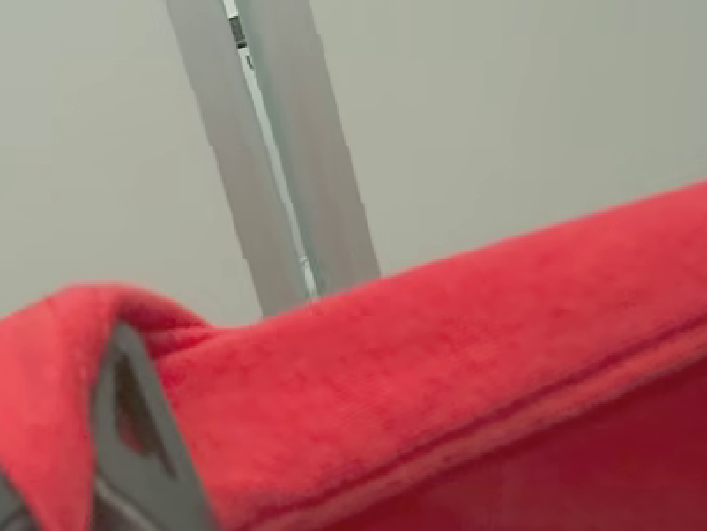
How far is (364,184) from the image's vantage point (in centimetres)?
54.7

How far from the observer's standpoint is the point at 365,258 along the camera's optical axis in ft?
1.822

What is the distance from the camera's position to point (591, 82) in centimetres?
59.6

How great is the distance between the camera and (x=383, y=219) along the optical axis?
21.86 inches

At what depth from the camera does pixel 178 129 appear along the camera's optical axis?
1.604 ft

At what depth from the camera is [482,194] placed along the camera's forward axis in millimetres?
580

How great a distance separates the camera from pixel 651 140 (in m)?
0.621

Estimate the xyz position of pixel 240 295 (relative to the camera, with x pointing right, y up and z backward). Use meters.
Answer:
(-0.065, -0.017, -0.522)

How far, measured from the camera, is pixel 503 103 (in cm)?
57.4

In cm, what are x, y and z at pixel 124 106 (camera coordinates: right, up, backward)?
(-12.3, 9.0, -47.2)

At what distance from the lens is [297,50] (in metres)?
0.514
